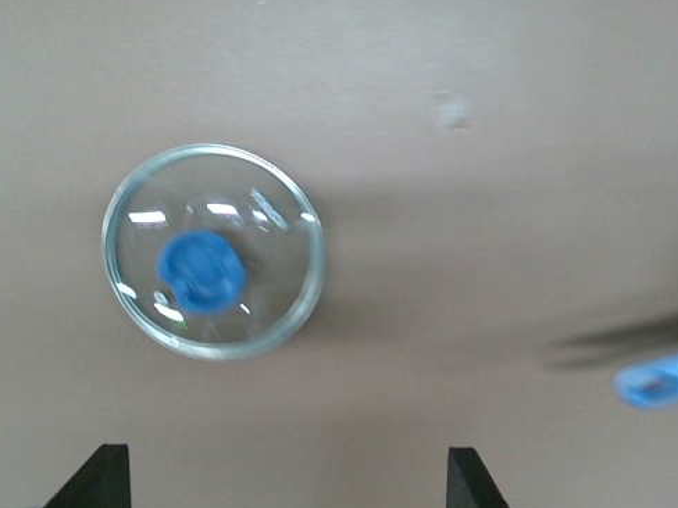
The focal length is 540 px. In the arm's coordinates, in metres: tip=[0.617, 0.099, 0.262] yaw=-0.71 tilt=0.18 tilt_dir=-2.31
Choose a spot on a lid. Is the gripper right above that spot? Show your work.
Lid: at (214, 238)
Where the gripper would land: (313, 242)
Error right in the picture ≈ -0.067 m
Error up in the picture ≈ 0.016 m
Picture right, in the arm's axes = (cos(yaw), sin(yaw)) = (cos(-0.71), sin(-0.71)) = (0.758, -0.652)
Picture up, in the arm's axes = (-sin(yaw), cos(yaw)) = (0.652, 0.758)
Move = error right · picture right + error up · picture up = -0.067 · (0.758, -0.652) + 0.016 · (0.652, 0.758) = (-0.040, 0.056) m
New position = tip + move = (0.617, 0.099) + (-0.040, 0.056) = (0.577, 0.155) m
Distance to move = √((-0.040)² + 0.056²) = 0.069 m
Lined up (within 0.02 m)? 0.069 ≥ 0.02, so no
